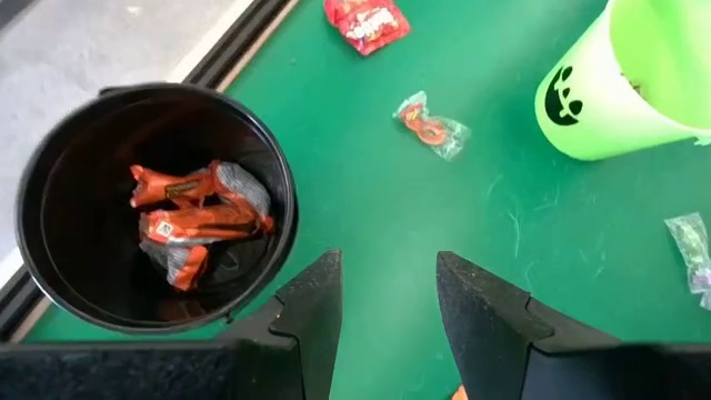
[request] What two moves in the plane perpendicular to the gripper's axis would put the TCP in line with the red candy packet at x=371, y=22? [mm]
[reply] Right by 2 mm and up by 104 mm
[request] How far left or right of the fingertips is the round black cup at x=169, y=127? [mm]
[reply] Left by 145 mm
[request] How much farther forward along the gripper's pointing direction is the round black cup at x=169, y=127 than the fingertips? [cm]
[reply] 16.0 cm
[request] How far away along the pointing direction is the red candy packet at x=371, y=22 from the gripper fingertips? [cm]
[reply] 31.3 cm
